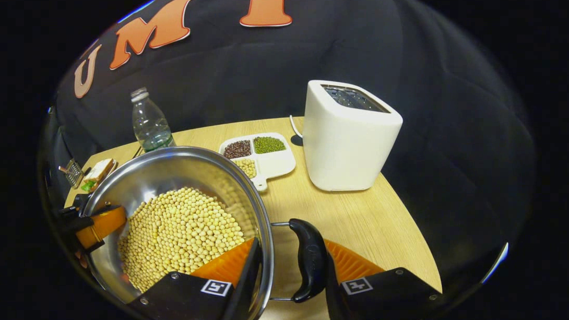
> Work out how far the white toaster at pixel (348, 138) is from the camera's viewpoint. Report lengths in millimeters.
approx. 231 millimeters
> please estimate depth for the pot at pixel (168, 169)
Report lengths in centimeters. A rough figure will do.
approx. 21 centimeters
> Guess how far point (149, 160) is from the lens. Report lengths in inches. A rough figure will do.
approx. 8 inches
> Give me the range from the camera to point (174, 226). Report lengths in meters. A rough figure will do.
approx. 0.17 meters
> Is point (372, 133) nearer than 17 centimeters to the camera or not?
nope
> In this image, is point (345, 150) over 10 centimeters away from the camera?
yep
